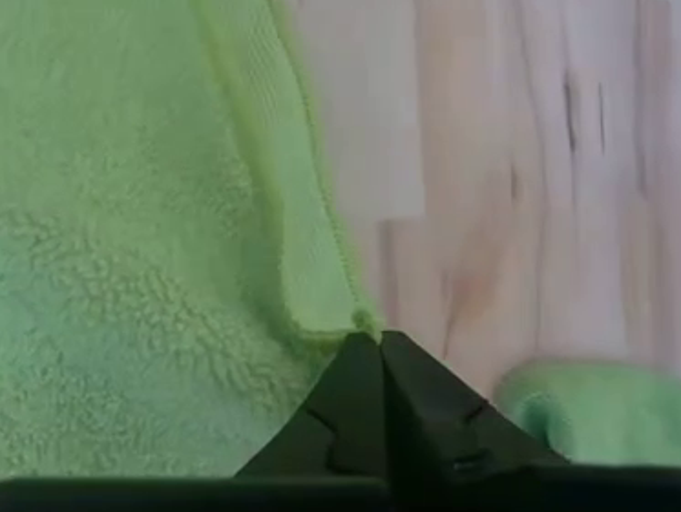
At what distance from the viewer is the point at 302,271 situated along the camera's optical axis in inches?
7.20

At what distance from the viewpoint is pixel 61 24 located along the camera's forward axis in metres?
0.148

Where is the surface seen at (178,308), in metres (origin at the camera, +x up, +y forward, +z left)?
(-0.015, 0.163, 0.046)

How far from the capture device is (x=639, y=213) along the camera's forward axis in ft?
0.912

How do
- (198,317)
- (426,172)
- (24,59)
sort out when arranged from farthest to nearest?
(426,172) > (198,317) > (24,59)

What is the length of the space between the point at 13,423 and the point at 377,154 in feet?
0.441

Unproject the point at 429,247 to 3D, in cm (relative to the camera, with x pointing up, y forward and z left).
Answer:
(0.3, 21.5, -3.2)

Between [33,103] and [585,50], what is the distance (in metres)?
0.217

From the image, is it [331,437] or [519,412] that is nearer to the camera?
[331,437]

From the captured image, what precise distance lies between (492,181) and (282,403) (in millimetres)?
116

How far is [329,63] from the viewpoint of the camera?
0.191m

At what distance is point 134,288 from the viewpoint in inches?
6.21

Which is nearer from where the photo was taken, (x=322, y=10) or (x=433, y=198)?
(x=322, y=10)

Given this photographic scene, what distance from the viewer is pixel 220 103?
16.9cm

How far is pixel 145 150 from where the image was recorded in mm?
160

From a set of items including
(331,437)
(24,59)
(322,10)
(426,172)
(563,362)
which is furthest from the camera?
(563,362)

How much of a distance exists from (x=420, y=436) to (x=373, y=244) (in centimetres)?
13.3

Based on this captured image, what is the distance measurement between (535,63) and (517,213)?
6.1 centimetres

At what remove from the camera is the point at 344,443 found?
0.216 ft

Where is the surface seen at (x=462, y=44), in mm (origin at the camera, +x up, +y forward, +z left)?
(78, 221, -45)

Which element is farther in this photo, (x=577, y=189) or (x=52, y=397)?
(x=577, y=189)

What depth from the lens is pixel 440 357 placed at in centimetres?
21.9

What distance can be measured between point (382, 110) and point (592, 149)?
0.360ft
